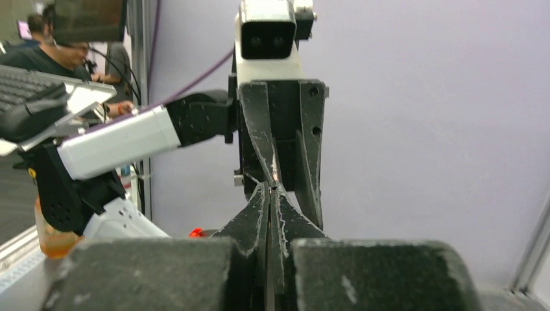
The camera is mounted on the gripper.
Relative to the camera, the spot at pixel (x=229, y=175) sits at a depth of 71cm.
Checking the spot at pixel (x=330, y=177) against the spot at pixel (x=57, y=156), the one with less depth is the spot at pixel (x=57, y=156).
Ranking the spot at pixel (x=133, y=122) and the spot at pixel (x=196, y=168) by depth, the farther comes out as the spot at pixel (x=196, y=168).
The spot at pixel (x=429, y=297) sits 3cm from the camera.
The distance from the camera to the spot at pixel (x=366, y=63) is 61cm.
The distance of the spot at pixel (x=429, y=297) from the spot at pixel (x=366, y=63) is about 65cm.
